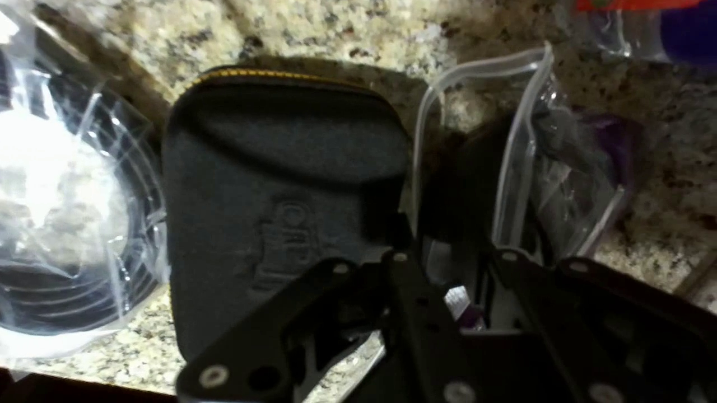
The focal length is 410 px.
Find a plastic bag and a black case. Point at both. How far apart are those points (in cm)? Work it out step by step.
Plastic bag: at (83, 238), depth ≈ 20.2 cm
Black case: at (284, 144), depth ≈ 15.1 cm
Difference across the image ≈ 11.5 cm
Depth difference = 20.2 − 15.1 = 5.1 cm
Straight-line distance = √(difference across the image² + depth difference²) = √(11.5² + 5.1²) = 12.6 cm
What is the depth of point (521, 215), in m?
0.17
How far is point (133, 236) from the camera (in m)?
0.18
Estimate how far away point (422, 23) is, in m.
0.20
